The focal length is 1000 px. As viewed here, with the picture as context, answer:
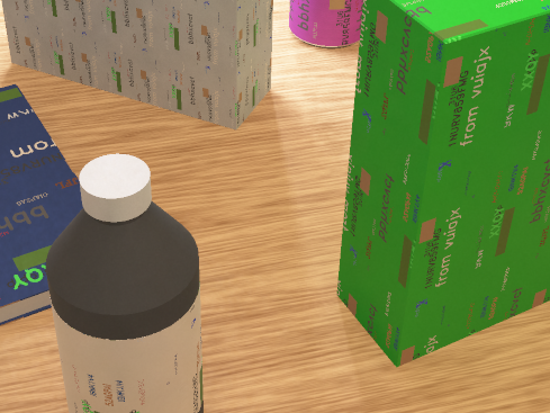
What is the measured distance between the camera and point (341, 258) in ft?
1.879

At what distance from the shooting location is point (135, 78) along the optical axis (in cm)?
72.5

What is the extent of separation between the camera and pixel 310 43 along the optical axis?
79.7 centimetres

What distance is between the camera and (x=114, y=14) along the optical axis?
0.697 m

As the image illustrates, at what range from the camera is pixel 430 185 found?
0.471 meters

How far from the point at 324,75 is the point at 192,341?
1.150ft

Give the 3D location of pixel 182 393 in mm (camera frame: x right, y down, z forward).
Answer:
(-44, 89, 482)

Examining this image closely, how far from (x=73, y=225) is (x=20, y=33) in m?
0.356

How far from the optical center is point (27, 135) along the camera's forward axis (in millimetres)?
679

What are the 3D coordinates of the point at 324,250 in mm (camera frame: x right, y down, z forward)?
(31, 27, 623)

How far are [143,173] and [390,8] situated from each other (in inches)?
5.25

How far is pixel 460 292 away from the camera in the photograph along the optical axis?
54.0 centimetres

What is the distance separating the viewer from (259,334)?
0.570 metres

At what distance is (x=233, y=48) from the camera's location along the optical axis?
26.38 inches

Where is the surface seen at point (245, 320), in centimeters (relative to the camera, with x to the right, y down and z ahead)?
(-1.7, 6.5, 57.8)

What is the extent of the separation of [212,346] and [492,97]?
0.214 metres
